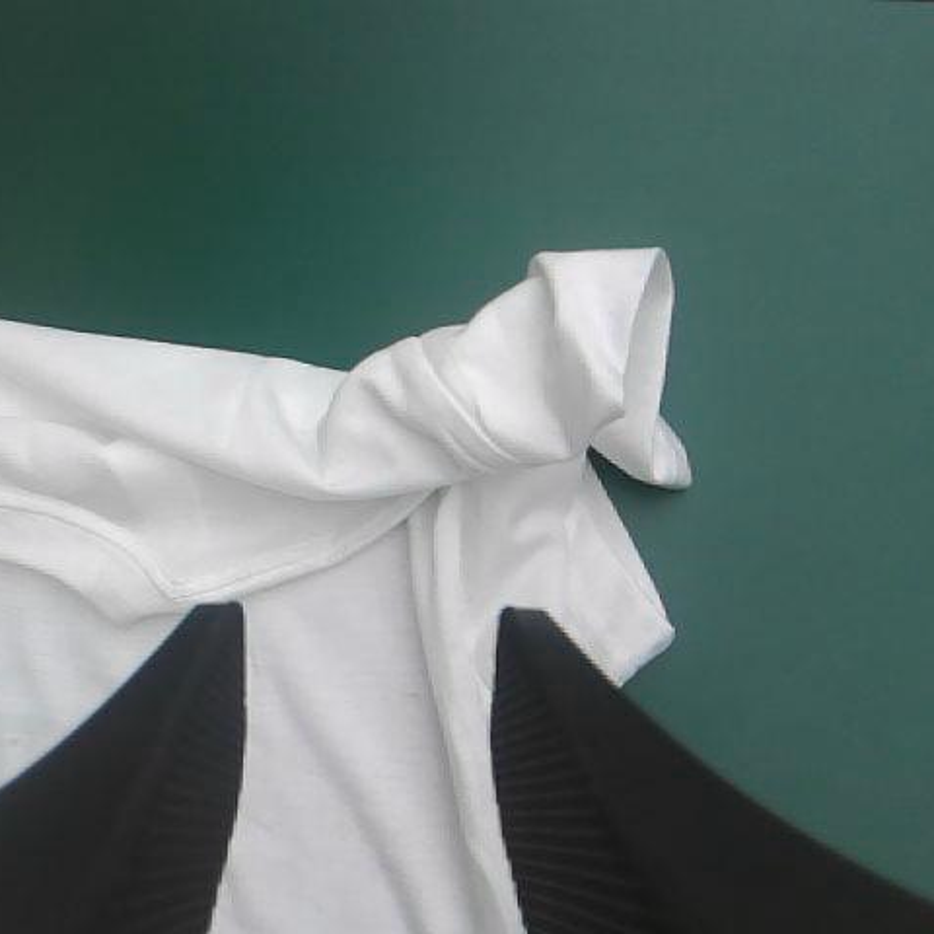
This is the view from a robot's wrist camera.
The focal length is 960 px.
The left/right gap between the gripper fingers and the bunched sleeve at [555, 372] measures fifty-four millimetres to the right.
